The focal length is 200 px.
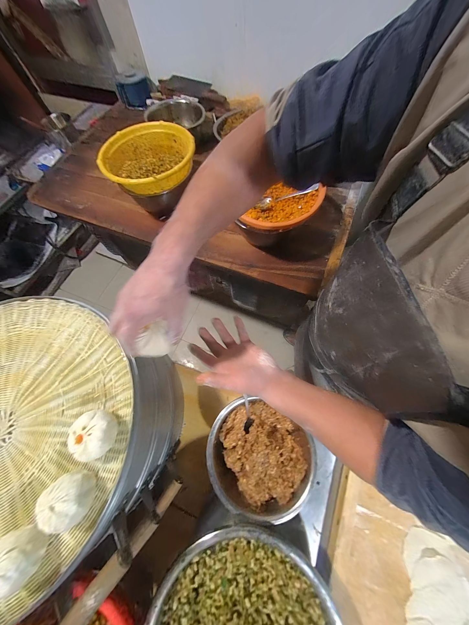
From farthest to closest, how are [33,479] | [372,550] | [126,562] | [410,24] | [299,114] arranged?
[372,550], [33,479], [126,562], [299,114], [410,24]

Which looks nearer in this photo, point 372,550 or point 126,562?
point 126,562

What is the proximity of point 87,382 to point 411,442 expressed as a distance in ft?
1.832

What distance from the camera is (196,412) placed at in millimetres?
644

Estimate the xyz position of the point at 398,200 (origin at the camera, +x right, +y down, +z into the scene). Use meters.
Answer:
(0.186, -0.128, 0.228)

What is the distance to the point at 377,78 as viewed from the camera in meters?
0.190

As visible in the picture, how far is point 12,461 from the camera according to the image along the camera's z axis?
1.217 feet

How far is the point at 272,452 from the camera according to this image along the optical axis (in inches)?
19.13

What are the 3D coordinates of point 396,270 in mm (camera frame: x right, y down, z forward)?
(168, -43, 209)

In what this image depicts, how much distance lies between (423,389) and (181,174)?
79.8 cm

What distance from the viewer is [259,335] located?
1.483 meters

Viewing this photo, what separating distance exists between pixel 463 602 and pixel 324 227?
0.968 meters

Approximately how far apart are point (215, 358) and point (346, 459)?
259 millimetres

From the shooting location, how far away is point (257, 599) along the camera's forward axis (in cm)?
42.1

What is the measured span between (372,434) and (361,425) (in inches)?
0.66

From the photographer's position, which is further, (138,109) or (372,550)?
(138,109)

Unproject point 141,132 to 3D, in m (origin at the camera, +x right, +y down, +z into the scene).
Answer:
(-0.351, -0.684, 0.762)

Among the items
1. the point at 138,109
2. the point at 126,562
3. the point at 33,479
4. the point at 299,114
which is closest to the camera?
the point at 299,114

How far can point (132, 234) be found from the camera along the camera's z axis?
788mm

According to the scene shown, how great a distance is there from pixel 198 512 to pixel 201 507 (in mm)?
13

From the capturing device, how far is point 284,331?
4.706ft

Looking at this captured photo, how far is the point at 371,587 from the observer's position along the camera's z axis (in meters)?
0.420

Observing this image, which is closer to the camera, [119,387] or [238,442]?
[119,387]
